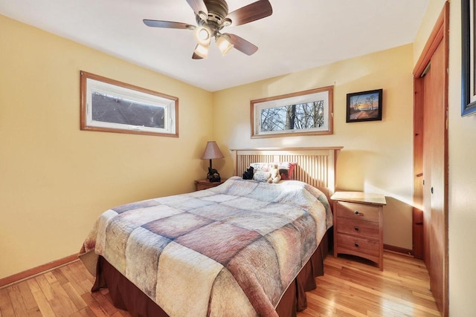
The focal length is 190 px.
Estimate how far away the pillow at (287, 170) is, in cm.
266.2
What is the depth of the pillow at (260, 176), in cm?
263.5
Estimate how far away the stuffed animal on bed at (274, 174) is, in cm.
258.2
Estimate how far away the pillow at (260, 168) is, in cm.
277.5
